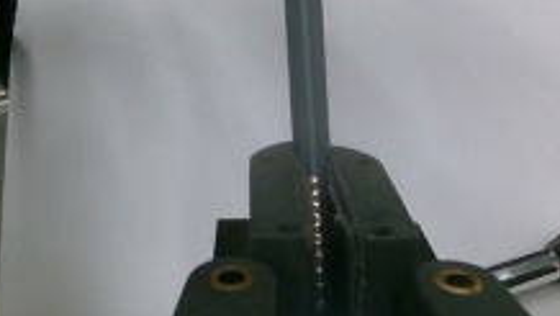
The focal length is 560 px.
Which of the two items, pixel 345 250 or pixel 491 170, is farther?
pixel 491 170

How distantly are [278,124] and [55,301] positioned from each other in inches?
5.48

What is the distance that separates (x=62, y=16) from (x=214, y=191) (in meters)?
0.205

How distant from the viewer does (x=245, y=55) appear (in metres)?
0.339

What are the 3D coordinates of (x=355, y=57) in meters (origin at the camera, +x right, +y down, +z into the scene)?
(0.044, -0.059, 0.327)

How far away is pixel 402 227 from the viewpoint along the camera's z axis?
8.0cm

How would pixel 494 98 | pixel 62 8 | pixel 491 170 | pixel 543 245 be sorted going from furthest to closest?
pixel 62 8, pixel 494 98, pixel 491 170, pixel 543 245

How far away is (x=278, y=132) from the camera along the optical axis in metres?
0.295

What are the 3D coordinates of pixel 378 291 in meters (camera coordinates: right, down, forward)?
(0.014, 0.019, 0.078)

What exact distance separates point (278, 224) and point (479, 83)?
0.821 feet

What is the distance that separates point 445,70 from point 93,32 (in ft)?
0.751

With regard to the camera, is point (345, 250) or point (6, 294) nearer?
point (345, 250)

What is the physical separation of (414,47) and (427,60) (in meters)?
0.014

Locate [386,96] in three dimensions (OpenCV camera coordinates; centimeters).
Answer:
(5.7, -3.3, 30.4)

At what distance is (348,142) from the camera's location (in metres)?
0.285

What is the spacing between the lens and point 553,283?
22.6cm

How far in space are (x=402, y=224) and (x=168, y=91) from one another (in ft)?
0.862

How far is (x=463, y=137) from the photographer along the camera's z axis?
0.280 m

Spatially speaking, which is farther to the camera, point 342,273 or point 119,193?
point 119,193

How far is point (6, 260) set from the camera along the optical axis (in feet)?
0.848

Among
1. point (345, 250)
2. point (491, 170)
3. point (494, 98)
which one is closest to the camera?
point (345, 250)

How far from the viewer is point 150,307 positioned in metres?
0.236

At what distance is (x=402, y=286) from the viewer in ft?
0.251
